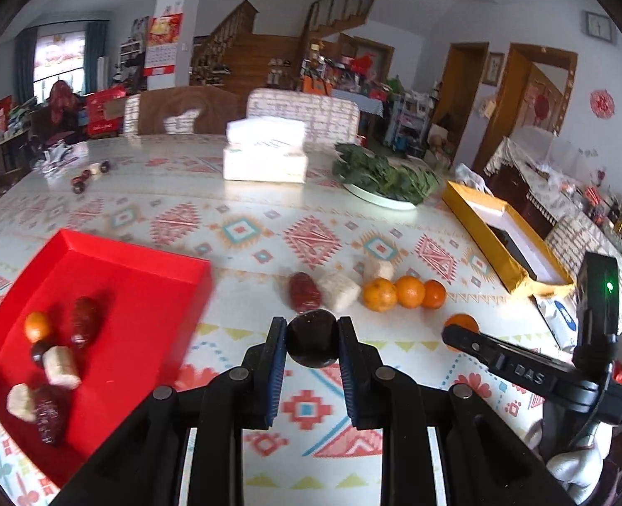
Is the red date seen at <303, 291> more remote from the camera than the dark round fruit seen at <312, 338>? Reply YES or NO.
YES
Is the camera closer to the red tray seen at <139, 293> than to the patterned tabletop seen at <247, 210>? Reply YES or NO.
YES
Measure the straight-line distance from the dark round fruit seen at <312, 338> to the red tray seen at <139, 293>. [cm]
19.5 centimetres
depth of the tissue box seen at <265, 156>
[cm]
39.4 centimetres
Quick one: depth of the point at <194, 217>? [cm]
32.1 centimetres
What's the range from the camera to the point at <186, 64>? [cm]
185.9 centimetres
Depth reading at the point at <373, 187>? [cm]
42.7 centimetres
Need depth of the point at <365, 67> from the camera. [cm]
243.4 centimetres
